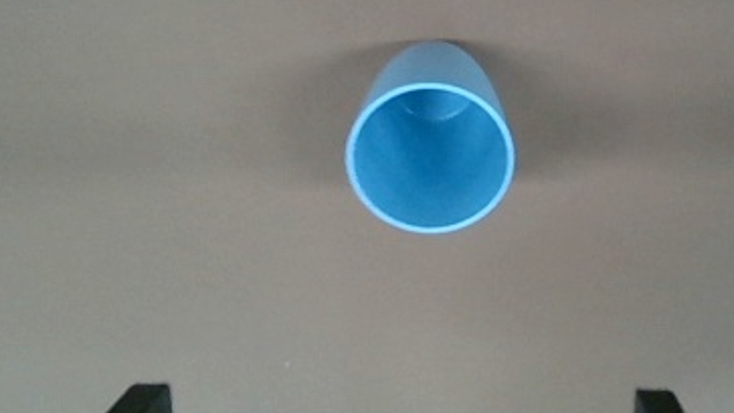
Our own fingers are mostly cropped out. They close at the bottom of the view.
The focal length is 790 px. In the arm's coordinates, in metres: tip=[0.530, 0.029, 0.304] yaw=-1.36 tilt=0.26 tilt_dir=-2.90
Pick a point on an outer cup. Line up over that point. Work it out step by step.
Outer cup: at (427, 148)
Going straight down, the gripper lands at: (429, 79)
Gap right in the picture ≈ -0.004 m
Gap up in the picture ≈ -0.062 m
Picture right, in the arm's axes = (cos(yaw), sin(yaw)) = (cos(-1.36), sin(-1.36)) = (0.209, -0.978)
Picture up, in the arm's axes = (-sin(yaw), cos(yaw)) = (0.978, 0.209)
Move = gap right * picture right + gap up * picture up = -0.004 * (0.209, -0.978) + (-0.062) * (0.978, 0.209) = (-0.061, -0.009) m
New position = tip + move = (0.530, 0.029) + (-0.061, -0.009) = (0.469, 0.020) m
Distance to move = sqrt((-0.061)^2 + (-0.009)^2) = 0.062 m
Already lined up (within 0.02 m)? 0.062 >= 0.02, so no
